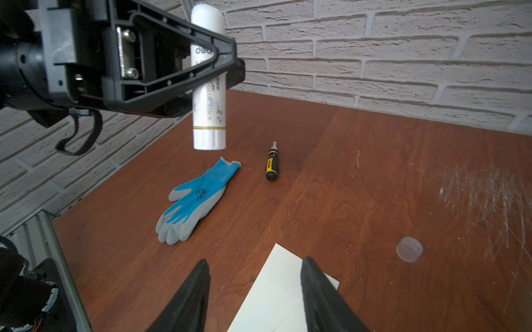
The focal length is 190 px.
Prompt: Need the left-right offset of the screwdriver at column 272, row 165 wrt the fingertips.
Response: 44 mm right

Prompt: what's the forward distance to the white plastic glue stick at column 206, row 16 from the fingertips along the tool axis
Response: 93 mm

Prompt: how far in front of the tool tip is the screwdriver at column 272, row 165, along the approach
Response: 316 mm

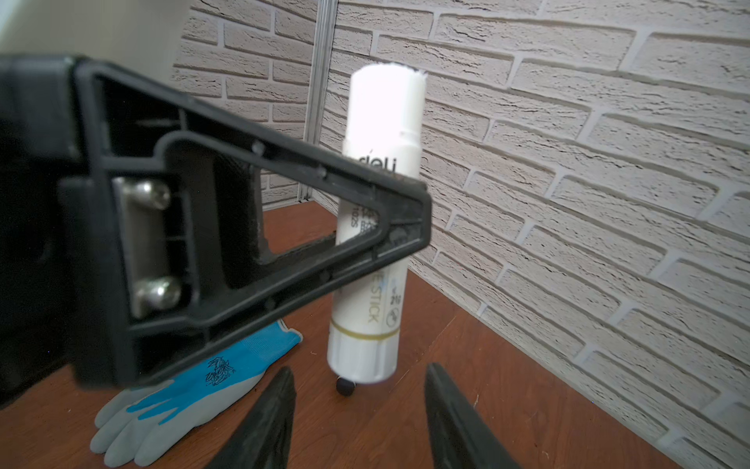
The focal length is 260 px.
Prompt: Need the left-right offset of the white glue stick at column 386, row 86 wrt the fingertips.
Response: 9 mm right

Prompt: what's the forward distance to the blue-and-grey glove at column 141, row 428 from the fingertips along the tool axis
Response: 94 mm

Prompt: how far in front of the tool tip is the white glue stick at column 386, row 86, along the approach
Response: 20 mm

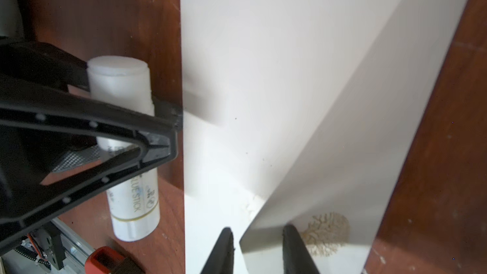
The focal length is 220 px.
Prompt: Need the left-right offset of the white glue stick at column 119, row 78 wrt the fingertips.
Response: 55 mm left

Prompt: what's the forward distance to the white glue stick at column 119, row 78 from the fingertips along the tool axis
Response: 26 mm

